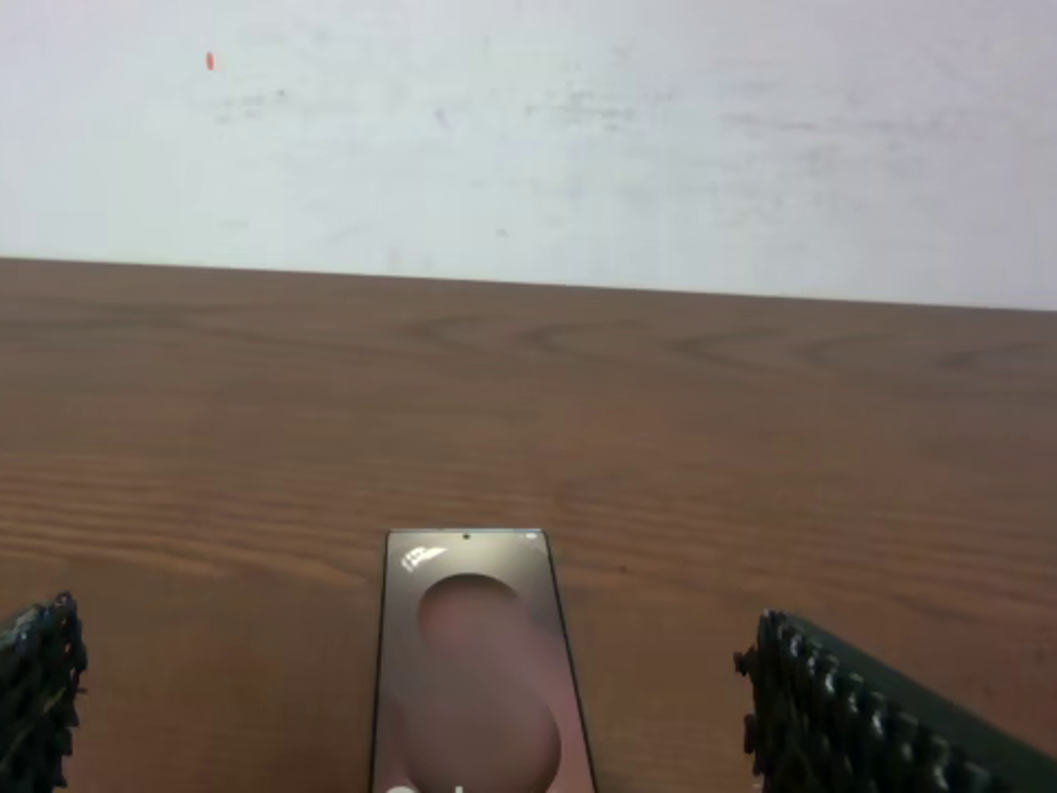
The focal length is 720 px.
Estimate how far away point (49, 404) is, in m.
0.434
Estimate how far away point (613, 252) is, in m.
0.594
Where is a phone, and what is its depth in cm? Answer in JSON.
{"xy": [481, 730], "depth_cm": 26.3}
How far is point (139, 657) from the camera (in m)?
0.284
